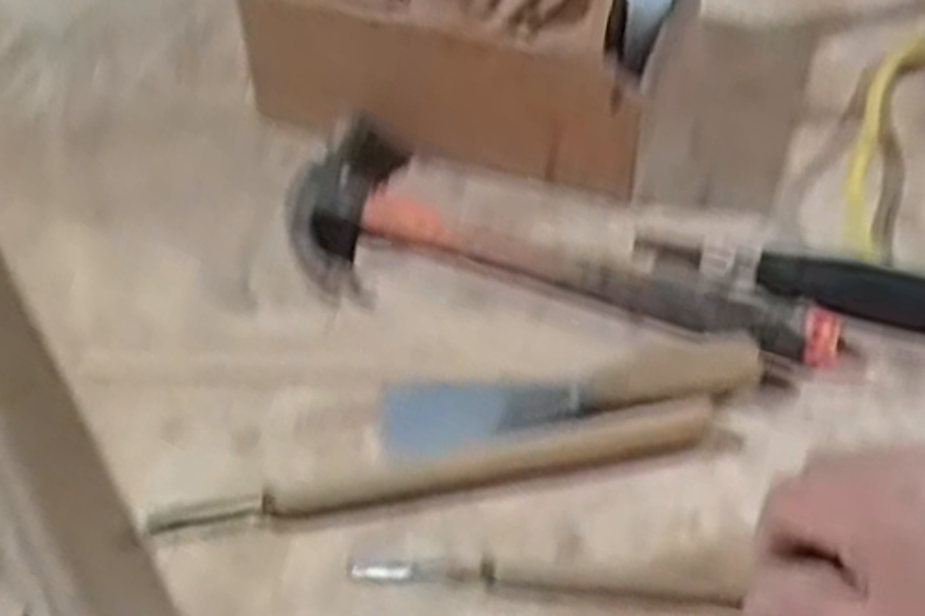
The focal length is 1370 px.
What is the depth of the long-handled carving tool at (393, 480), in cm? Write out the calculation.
Opposite edges: (146, 537), (714, 416)
Actual size parallel to the image plane: about 23.9 cm
Size in pixels = sqrt((714 - 146)^2 + (537 - 416)^2) = 581 px
Depth = focal length * actual size / size in pixels = 1370 * 23.9 / 581 = 56.4 cm
